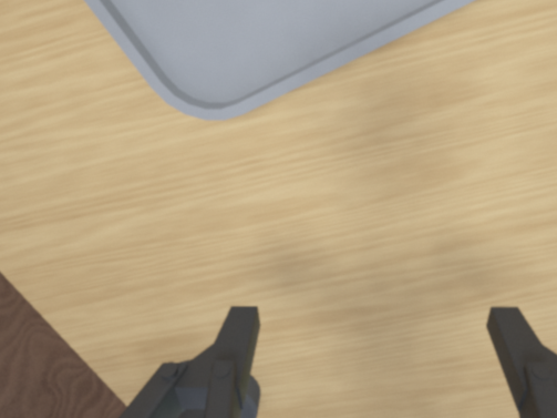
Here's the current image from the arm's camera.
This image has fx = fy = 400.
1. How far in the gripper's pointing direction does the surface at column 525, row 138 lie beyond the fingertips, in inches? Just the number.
4.6
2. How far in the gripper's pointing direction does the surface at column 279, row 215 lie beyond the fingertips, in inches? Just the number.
4.6
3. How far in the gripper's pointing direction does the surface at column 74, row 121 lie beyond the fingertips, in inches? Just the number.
4.5
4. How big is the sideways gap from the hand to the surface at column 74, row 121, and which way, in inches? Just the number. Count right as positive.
-6.5
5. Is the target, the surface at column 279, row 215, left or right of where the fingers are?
left
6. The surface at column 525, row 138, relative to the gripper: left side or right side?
right
